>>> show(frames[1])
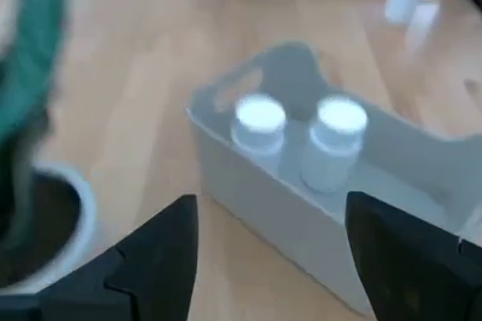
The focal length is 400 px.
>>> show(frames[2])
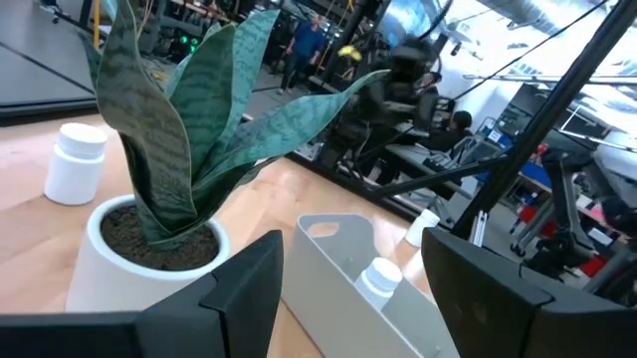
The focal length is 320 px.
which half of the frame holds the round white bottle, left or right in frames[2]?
Left
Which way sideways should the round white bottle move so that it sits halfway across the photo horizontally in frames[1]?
Left
